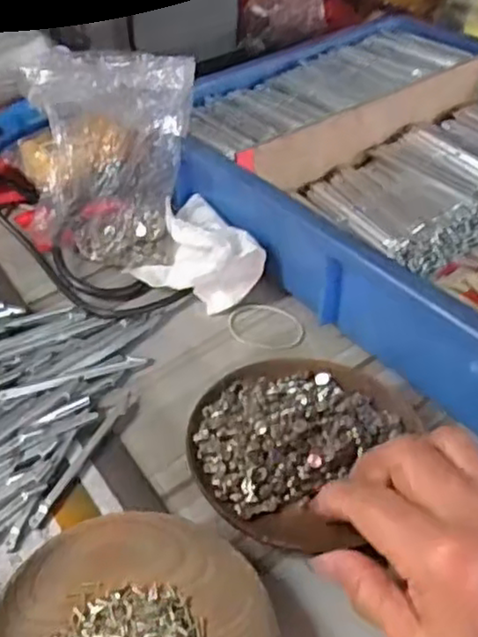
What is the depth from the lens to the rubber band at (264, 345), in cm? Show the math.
Edge pixels: (227, 318), (305, 334)
Real size parallel to the image plane: about 5.1 cm
Size in pixels = sqrt((305 - 227)^2 + (334 - 318)^2) = 80 px
Focal length: about 680 px
Distance = focal length * real size / size in pixels = 680 * 5.1 / 80 = 43.3 cm
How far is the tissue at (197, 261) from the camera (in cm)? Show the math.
Edge pixels: (165, 216), (262, 273)
Real size parallel to the image plane: about 7.5 cm
Size in pixels = sqrt((262 - 165)^2 + (273 - 216)^2) = 113 px
Distance = focal length * real size / size in pixels = 680 * 7.5 / 113 = 45.1 cm
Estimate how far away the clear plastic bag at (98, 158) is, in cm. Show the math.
Edge pixels: (112, 51), (112, 266)
Real size parallel to the image plane: about 14.8 cm
Size in pixels = 266 - 51 = 215 px
Distance = focal length * real size / size in pixels = 680 * 14.8 / 215 = 46.8 cm
